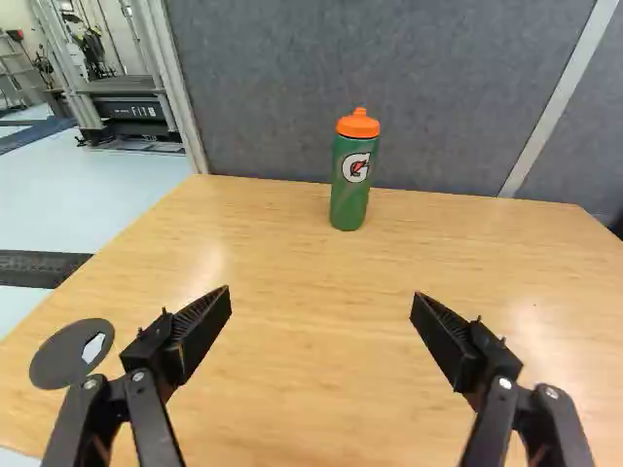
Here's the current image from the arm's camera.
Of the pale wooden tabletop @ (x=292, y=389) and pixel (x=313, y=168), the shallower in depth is the pale wooden tabletop @ (x=292, y=389).
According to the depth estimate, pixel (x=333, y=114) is 55.2 centimetres from the camera.
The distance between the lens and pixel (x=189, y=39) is 48.3 centimetres.
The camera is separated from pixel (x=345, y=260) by 41.3 centimetres.
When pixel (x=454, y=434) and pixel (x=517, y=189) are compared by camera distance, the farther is pixel (x=517, y=189).
